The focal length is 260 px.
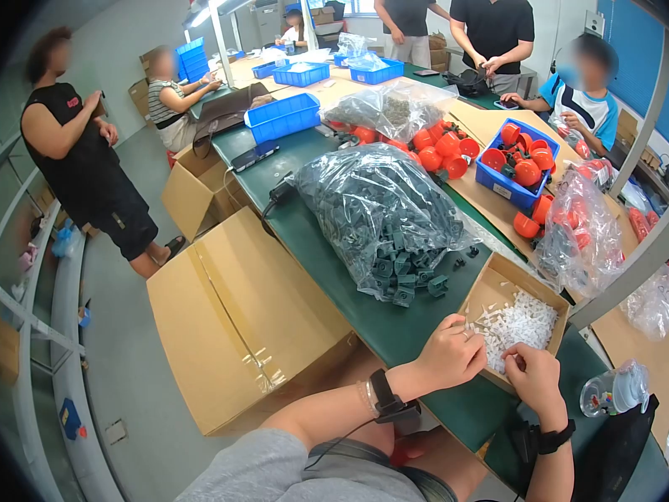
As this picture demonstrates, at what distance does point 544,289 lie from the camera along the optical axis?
1.106 feet

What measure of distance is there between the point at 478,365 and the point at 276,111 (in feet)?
3.168

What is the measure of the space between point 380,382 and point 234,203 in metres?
0.737

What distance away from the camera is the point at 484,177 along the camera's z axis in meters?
0.532

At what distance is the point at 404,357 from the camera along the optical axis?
36.6 cm

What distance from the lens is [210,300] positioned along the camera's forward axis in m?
0.555

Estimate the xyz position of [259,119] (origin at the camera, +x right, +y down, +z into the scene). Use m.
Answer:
(-0.281, -0.480, 0.827)

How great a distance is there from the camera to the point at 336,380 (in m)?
0.551

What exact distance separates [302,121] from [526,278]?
0.752 metres

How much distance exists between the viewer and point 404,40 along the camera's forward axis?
146.3 centimetres

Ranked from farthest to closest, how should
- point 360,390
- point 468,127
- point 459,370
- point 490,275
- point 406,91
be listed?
point 468,127 > point 406,91 > point 490,275 > point 360,390 > point 459,370

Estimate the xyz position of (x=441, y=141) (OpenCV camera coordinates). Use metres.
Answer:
(0.244, -0.255, 0.519)

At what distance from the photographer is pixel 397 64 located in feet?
3.353

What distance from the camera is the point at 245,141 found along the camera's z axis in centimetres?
83.6

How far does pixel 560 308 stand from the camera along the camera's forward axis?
316 millimetres

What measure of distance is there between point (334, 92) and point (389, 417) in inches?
46.78

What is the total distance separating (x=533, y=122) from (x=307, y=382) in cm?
120.8

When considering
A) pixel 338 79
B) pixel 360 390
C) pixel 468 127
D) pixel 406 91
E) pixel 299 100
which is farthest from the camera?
pixel 338 79

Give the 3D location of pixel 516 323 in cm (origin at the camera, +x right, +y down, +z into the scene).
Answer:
(30.1, 12.1, 33.6)

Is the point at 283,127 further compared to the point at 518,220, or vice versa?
the point at 283,127

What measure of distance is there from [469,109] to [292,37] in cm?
227.1

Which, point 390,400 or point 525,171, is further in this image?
point 525,171

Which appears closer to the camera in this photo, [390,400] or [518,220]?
[390,400]
